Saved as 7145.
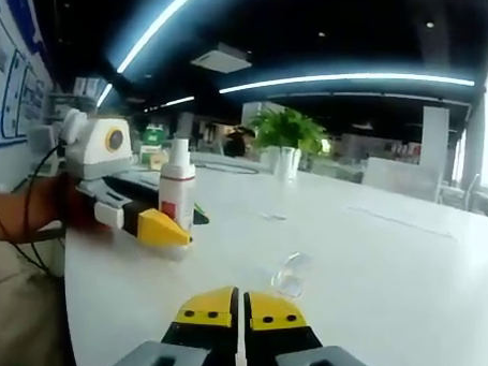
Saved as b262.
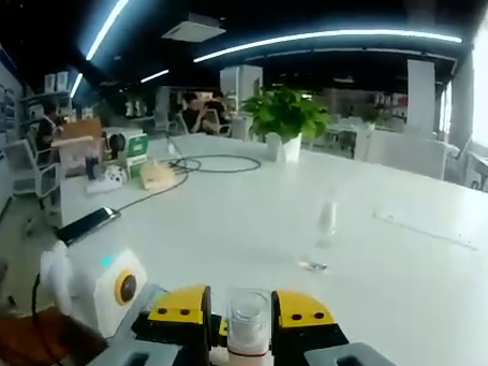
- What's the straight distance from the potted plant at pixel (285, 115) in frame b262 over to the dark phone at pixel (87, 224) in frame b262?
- approx. 739 millimeters
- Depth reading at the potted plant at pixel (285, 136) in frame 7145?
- approx. 941 millimeters
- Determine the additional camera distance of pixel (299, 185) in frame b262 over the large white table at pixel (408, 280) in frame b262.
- approx. 444 millimeters
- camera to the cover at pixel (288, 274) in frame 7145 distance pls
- approx. 207 millimeters
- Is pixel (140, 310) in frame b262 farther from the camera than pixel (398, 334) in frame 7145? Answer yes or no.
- yes
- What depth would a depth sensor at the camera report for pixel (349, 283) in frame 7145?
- approx. 192 millimeters
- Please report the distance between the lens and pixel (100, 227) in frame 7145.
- approx. 240 millimeters
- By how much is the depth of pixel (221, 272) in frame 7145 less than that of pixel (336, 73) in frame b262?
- 4256 millimeters
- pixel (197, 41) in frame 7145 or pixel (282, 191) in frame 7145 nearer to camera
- pixel (282, 191) in frame 7145
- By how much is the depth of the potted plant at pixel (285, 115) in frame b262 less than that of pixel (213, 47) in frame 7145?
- 2470 millimeters
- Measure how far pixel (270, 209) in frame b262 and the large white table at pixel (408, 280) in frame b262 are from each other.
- approx. 344 millimeters
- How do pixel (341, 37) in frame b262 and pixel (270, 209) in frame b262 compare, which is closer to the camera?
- pixel (270, 209) in frame b262
